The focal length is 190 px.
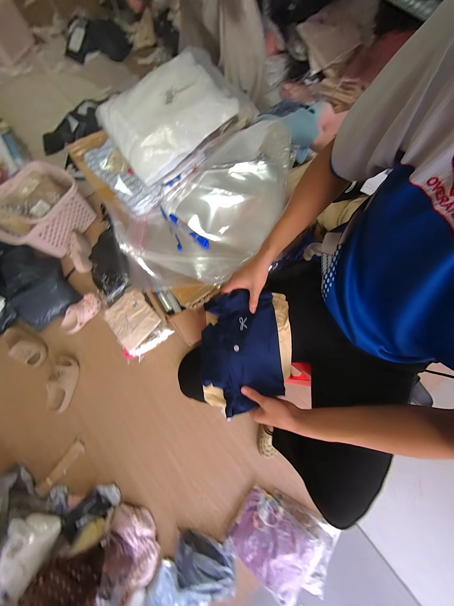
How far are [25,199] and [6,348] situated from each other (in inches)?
29.08

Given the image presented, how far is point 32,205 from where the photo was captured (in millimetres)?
935

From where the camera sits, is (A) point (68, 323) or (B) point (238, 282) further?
(A) point (68, 323)

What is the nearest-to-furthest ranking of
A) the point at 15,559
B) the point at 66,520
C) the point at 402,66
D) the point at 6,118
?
1. the point at 402,66
2. the point at 15,559
3. the point at 66,520
4. the point at 6,118

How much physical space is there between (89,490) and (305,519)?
3.054ft

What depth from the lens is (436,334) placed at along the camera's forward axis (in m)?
0.272

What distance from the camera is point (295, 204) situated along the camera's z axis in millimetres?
388

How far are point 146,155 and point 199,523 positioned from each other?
4.386ft

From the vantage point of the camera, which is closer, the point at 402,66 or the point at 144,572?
the point at 402,66

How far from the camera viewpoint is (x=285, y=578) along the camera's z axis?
73.8 centimetres

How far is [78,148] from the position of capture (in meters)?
0.498

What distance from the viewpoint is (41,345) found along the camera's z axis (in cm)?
95.4

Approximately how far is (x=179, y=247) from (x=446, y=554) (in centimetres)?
171.6

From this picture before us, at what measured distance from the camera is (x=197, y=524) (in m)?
0.810

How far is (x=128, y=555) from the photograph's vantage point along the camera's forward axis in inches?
28.12

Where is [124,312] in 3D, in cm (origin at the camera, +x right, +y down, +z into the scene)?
(-49.6, 4.4, 92.4)

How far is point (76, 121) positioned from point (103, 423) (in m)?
1.814

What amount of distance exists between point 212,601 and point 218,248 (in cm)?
126.7

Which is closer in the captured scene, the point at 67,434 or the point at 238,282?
the point at 238,282

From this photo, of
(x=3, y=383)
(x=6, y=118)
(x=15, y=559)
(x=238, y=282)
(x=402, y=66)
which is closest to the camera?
(x=402, y=66)

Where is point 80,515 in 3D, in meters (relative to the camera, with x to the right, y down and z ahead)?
(-0.591, 0.854, 0.769)

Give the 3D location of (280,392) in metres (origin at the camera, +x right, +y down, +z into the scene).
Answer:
(0.122, 0.205, 0.436)

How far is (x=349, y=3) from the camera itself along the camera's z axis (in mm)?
887
